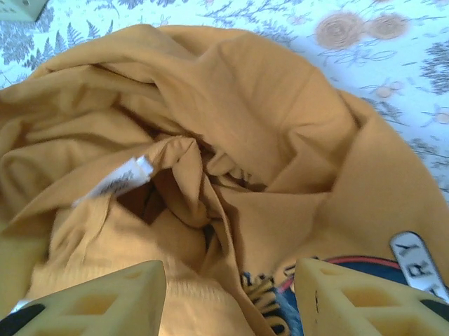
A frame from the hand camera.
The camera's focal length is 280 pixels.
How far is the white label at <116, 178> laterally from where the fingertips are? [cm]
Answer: left 6 cm
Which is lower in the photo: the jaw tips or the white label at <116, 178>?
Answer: the jaw tips
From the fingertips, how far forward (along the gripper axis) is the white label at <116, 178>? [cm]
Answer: approx. 7 cm
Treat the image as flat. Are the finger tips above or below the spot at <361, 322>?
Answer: above
